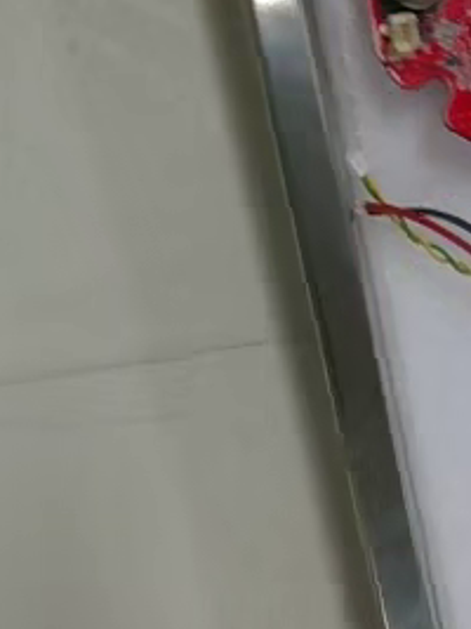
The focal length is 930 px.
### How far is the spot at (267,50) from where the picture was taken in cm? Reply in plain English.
Looks like 21.9 centimetres.

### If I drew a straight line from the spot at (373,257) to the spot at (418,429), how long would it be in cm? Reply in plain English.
approx 4.9 centimetres

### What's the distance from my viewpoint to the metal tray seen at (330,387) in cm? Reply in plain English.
Roughly 23.3 centimetres from the viewpoint.

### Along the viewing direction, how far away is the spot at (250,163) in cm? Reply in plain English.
23.7 centimetres from the camera.

